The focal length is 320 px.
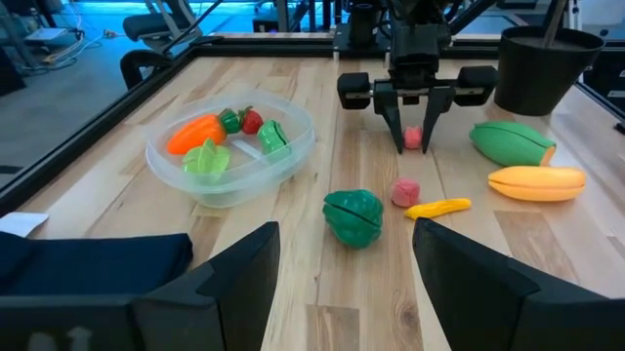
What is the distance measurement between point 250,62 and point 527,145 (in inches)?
20.60

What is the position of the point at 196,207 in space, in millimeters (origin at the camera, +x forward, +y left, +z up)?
(323, 122, -29)

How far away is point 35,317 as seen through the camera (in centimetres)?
3.6

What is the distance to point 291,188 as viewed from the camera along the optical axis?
34.1 cm

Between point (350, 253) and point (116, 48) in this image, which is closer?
point (350, 253)

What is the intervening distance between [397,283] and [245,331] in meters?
0.203

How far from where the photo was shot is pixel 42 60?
3057 millimetres

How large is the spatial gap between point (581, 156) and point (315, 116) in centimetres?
34.1

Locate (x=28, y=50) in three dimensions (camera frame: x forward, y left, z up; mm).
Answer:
(3060, 2798, 1261)

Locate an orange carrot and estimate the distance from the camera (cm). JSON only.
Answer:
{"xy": [195, 132], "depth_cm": 37.2}

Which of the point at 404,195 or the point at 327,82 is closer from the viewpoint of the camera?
the point at 404,195

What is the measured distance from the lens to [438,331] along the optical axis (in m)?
0.222

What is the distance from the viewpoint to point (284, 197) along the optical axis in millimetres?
330

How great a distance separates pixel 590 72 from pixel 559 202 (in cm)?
52.5

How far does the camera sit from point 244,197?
12.55 inches

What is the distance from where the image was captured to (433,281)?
0.301 feet

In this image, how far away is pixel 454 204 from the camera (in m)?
0.304

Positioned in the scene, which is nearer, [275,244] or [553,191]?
[275,244]
